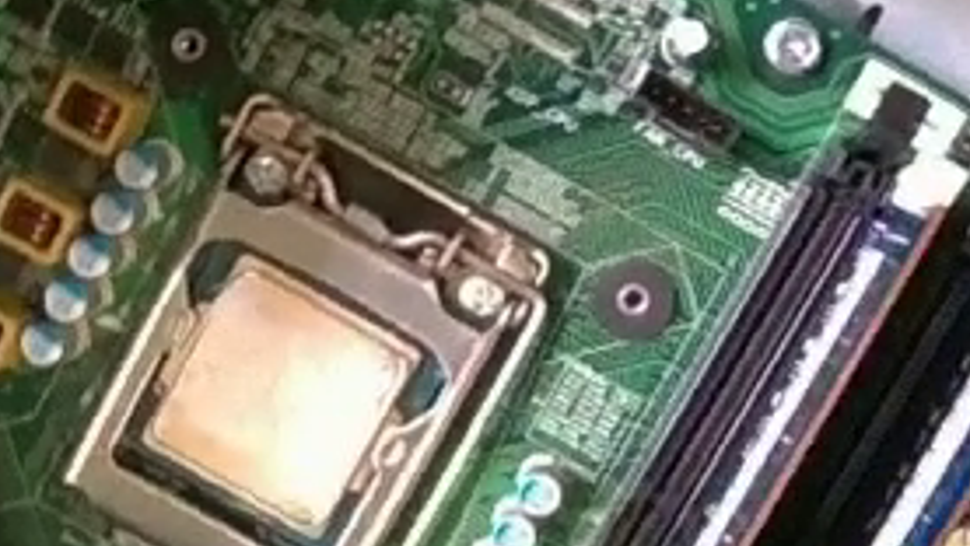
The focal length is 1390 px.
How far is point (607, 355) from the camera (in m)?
0.206
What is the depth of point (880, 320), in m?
0.182
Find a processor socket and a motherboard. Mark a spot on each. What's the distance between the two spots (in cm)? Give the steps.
Processor socket: pixel (337, 334), depth ≈ 20.1 cm
Motherboard: pixel (208, 250), depth ≈ 20.1 cm
Offset across the image ≈ 2.3 cm
Depth offset = 20.1 - 20.1 = 0.0 cm
Distance = √(offset across the image² + depth offset²) = √(2.3² + 0.0²) = 2.3 cm
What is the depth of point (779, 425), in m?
0.189
